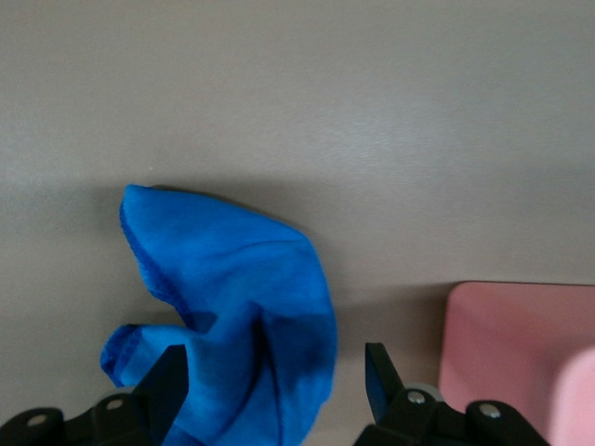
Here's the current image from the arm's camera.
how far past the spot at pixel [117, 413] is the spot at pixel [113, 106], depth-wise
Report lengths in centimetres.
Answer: 8.9 centimeters
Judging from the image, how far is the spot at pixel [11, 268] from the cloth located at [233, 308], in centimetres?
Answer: 13.6 centimeters
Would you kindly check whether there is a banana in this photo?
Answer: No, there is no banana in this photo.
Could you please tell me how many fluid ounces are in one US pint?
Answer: 16 US fluid ounces
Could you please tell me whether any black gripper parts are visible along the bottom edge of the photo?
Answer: Yes, black gripper parts are visible along the bottom edge.
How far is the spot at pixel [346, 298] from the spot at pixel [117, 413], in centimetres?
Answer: 13.3 centimeters
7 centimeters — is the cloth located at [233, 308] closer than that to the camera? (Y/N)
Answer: N
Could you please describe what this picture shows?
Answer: The picture shows a crumpled blue cloth on a plain greyish surface, with part of a pink container at the lower right.
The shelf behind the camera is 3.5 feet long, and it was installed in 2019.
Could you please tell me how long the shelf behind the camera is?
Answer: The shelf behind the camera is 3.5 feet long.
